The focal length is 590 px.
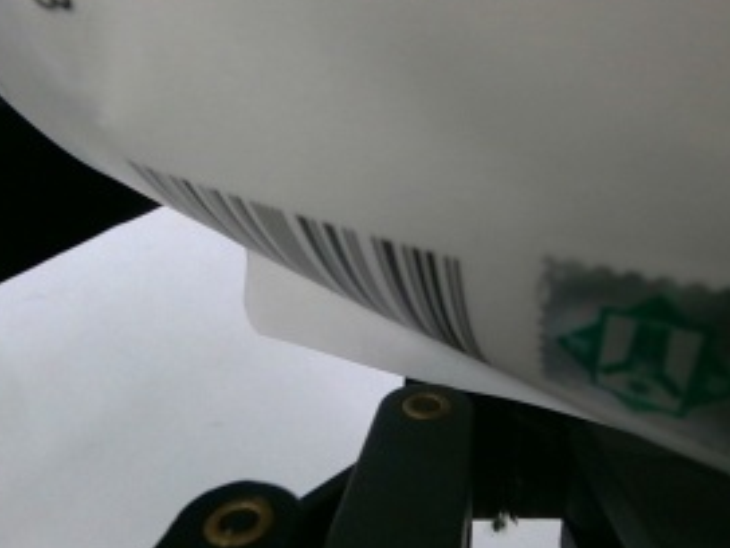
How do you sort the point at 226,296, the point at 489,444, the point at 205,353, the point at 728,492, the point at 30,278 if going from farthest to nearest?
the point at 30,278, the point at 226,296, the point at 205,353, the point at 489,444, the point at 728,492

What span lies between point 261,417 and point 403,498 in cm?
16.1

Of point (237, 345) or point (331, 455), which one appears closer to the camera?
point (331, 455)

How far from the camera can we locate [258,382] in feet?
0.745

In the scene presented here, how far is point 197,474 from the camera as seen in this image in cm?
20.1

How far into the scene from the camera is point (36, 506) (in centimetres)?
21.0

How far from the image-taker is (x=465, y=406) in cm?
7.7

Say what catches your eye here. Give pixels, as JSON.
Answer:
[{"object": "green stamp", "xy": [650, 345]}, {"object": "barcode", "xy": [331, 264]}]

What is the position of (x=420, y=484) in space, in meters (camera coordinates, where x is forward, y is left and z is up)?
(0.062, -0.006, -0.023)

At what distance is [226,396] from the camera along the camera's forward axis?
226 mm

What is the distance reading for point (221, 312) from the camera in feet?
0.879

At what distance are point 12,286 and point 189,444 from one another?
0.598 ft

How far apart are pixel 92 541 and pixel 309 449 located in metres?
0.071

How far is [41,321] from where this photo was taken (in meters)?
0.300

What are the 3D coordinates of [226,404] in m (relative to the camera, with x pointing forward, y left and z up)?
(0.223, 0.050, -0.048)

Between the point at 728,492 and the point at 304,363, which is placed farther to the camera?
the point at 304,363

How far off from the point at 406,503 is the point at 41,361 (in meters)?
0.260

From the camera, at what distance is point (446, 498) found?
0.195ft
